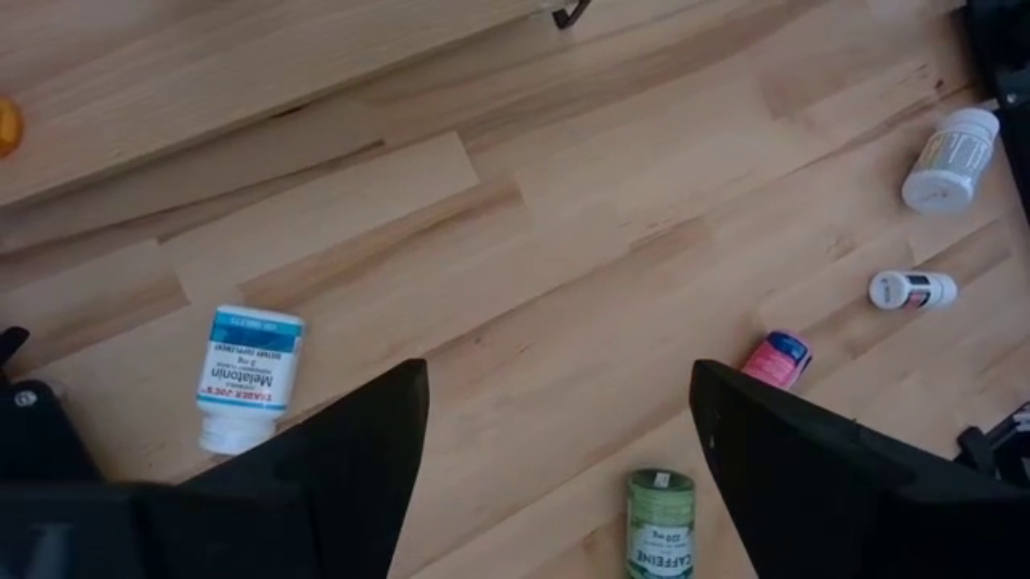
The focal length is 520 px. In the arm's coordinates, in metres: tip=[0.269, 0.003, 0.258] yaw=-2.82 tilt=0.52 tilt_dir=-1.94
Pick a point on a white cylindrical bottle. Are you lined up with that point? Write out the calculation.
White cylindrical bottle: pixel (245, 388)
Where the gripper would land: (401, 338)
Error right in the image ≈ -0.092 m
Error up in the image ≈ -0.026 m
Image right, in the arm's axes = (cos(yaw), sin(yaw)) = (cos(-2.82), sin(-2.82)) = (-0.949, -0.316)
Image up, in the arm's axes = (-sin(yaw), cos(yaw)) = (0.316, -0.949)
Move = error right × image right + error up × image up = -0.092 × (-0.949, -0.316) + (-0.026) × (0.316, -0.949) = (0.079, 0.054) m
Goal = tip + move = (0.269, 0.003) + (0.079, 0.054) = (0.348, 0.057) m
Length of the move = √(0.079² + 0.054²) = 0.096 m
Lined up (within 0.02 m)? 0.096 ≥ 0.02, so no
